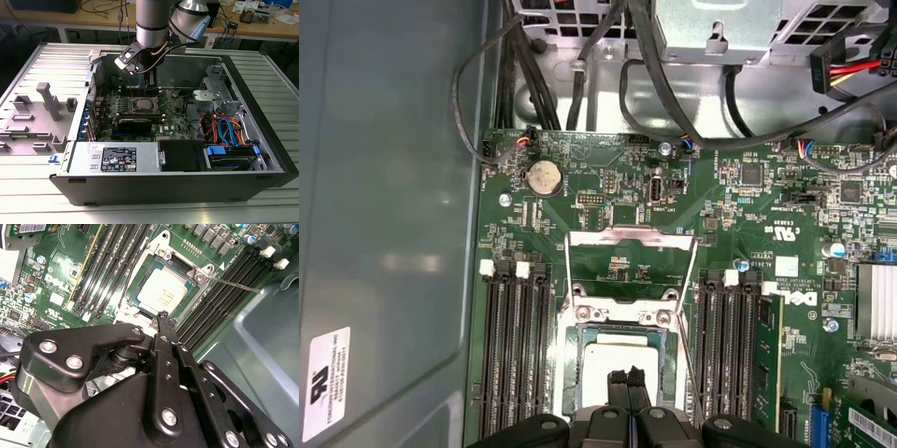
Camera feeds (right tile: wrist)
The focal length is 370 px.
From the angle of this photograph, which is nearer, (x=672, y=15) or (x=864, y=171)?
(x=672, y=15)

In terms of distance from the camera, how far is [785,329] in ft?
0.704

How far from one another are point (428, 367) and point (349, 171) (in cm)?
10.4

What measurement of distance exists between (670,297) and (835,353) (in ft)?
0.329

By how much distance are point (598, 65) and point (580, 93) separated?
2.1 cm

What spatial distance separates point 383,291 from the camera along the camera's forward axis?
0.458 feet

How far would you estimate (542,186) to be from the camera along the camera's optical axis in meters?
0.218

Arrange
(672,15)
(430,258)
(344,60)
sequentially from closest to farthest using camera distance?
1. (344,60)
2. (672,15)
3. (430,258)

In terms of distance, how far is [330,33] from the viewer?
10.7 cm

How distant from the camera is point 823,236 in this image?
216mm

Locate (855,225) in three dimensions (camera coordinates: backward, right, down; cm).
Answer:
(-21.5, 15.2, -0.2)

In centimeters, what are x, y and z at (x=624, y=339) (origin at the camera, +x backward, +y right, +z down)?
(-21.1, 1.6, 6.3)

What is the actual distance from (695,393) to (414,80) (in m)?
0.215

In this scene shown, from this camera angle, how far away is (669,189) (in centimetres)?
21.8

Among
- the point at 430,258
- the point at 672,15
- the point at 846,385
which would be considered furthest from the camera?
the point at 846,385

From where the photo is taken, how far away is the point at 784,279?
0.216m

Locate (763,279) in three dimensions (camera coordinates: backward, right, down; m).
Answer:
(-0.215, 0.097, 0.029)

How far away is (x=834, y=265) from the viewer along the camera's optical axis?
0.693 ft

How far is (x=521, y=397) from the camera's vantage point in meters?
0.217

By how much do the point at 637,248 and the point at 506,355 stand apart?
100 millimetres

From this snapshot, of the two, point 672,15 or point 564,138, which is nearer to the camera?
point 672,15

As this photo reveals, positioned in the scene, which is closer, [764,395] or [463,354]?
[764,395]

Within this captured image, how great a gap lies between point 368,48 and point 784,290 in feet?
0.755
